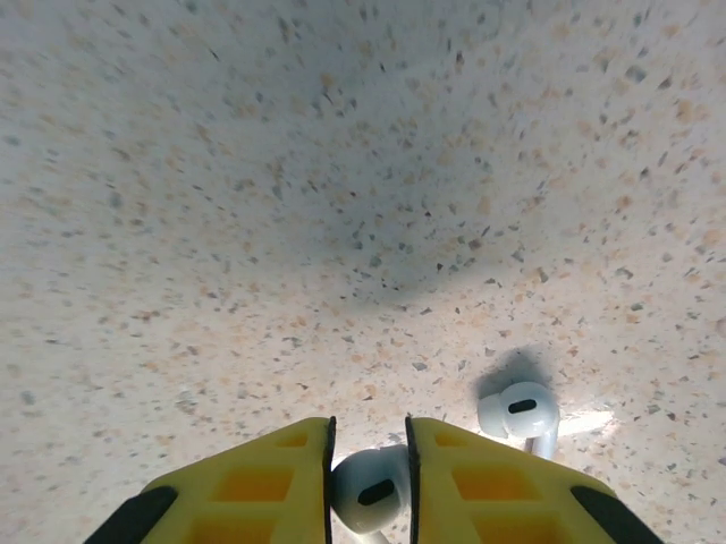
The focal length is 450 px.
[request] How far off is the spot at pixel [606, 193] from whoever took this picture, in cm?
[reply] 11.9cm
[request] Ranking the spot at pixel [575, 65] and the spot at pixel [227, 440] by distance from the camera, which comes out farther?
[reply] the spot at pixel [227, 440]
[request] How far from the camera would you say the spot at pixel [370, 90] is, in cm?
[reply] 12.3cm
[request] Calculate the distance from the spot at pixel [227, 440] to the spot at pixel [370, 90]. I need it in cm.
[reply] 12.3cm
[request] For this image, determine the depth of the spot at pixel [244, 213]. I need it in cm.
[reply] 13.6cm
[request] What's the depth of the spot at pixel [40, 209] in this frame, in cm?
[reply] 14.6cm
